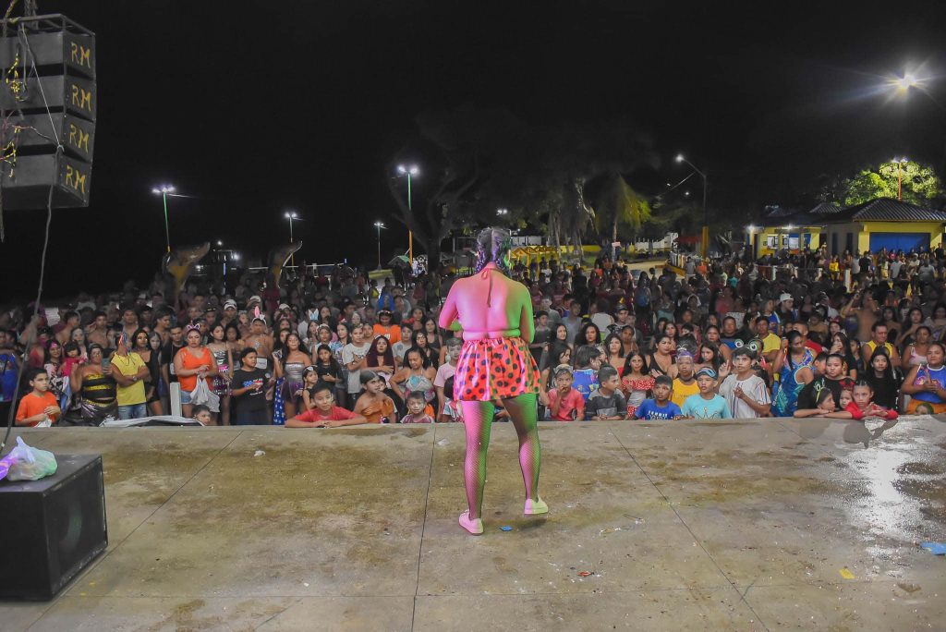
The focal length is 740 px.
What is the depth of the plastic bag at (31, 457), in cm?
326.4
